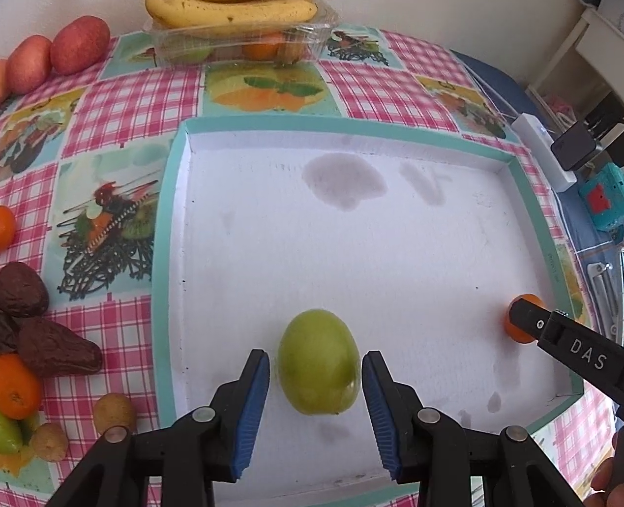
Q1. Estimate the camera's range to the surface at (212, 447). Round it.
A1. 0.06 m

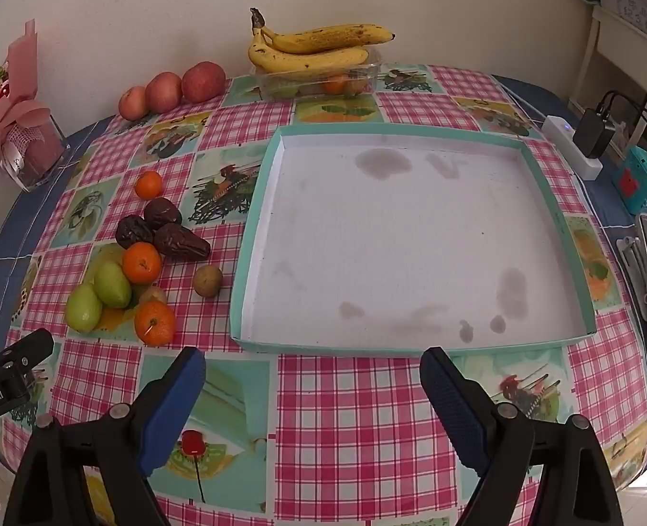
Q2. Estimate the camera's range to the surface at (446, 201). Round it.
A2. 0.25 m

